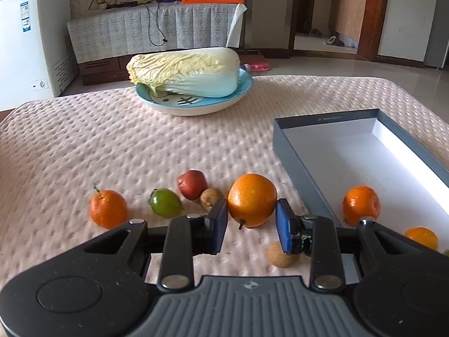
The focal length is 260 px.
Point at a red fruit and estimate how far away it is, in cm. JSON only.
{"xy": [192, 182], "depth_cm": 24.4}
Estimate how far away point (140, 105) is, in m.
0.413
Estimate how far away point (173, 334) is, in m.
0.042
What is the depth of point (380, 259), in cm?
6.5
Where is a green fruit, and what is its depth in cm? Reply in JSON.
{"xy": [165, 202], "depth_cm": 22.6}
